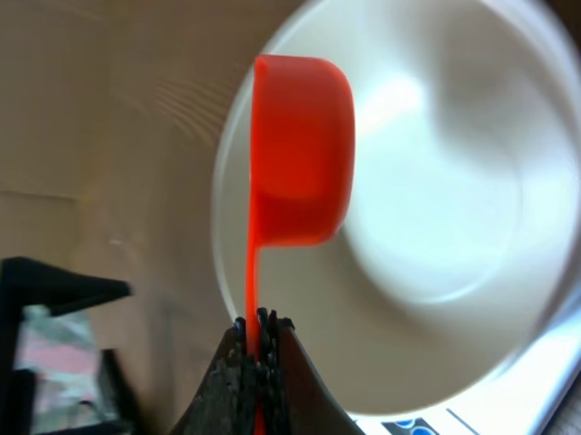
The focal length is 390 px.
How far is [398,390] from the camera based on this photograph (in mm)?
144

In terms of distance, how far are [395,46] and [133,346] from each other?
541 millimetres

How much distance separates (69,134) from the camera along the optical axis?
787 millimetres

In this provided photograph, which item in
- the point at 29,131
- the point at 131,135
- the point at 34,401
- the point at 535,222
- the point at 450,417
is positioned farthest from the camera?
the point at 29,131

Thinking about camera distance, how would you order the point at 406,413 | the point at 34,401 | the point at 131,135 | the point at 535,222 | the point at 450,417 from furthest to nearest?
the point at 131,135
the point at 34,401
the point at 450,417
the point at 535,222
the point at 406,413

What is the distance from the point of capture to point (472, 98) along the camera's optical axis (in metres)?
0.177

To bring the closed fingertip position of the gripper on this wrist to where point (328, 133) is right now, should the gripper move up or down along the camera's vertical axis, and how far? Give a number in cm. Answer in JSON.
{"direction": "up", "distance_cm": 5.6}

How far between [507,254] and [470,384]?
67 mm

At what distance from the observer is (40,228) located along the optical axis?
83.0 centimetres

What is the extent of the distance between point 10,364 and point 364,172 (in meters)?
0.249

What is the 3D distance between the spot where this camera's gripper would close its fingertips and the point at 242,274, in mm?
117

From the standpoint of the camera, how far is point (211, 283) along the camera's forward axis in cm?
41.1

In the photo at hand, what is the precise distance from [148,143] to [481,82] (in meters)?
0.518

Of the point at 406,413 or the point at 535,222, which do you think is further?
the point at 535,222

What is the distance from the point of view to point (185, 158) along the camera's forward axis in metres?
0.484

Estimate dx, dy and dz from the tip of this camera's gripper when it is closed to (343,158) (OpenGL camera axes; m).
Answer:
(0.024, 0.050, -0.011)

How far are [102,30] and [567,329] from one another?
0.865 meters

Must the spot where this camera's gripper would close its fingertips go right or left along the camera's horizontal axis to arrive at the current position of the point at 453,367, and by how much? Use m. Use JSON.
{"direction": "right", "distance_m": 0.066}

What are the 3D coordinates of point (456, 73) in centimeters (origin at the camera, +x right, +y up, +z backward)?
(6.9, 6.1, -17.3)

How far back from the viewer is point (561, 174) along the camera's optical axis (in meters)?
0.151

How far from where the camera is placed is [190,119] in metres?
0.482

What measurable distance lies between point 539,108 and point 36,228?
0.944 metres

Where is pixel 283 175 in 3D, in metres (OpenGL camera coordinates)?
(-0.002, 0.011, -0.101)

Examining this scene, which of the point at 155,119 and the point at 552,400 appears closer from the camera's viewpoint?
the point at 552,400

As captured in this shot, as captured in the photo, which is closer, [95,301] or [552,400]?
[552,400]

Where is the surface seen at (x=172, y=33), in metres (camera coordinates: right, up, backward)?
(-0.173, 0.270, -0.555)

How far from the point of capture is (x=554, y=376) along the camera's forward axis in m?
0.168
